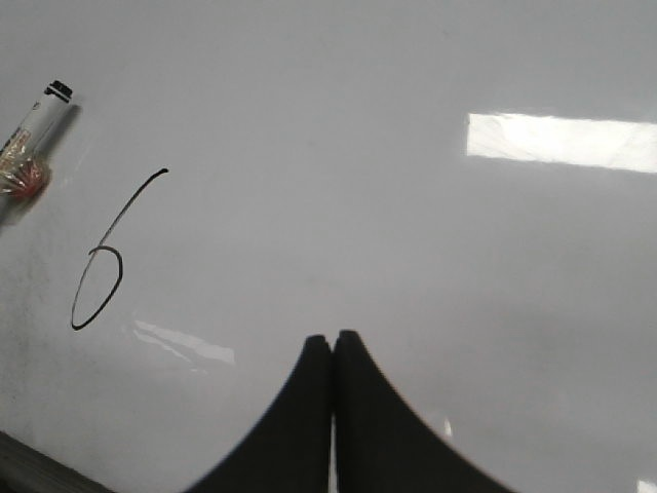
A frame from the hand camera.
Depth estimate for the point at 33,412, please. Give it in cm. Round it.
Close to 30 cm.
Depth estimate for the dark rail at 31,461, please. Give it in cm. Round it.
Close to 29 cm.
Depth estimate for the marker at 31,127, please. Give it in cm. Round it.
Close to 35 cm.
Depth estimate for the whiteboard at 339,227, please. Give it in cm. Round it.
Close to 26 cm.
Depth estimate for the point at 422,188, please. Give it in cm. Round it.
Close to 25 cm.
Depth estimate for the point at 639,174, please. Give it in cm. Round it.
Close to 22 cm.
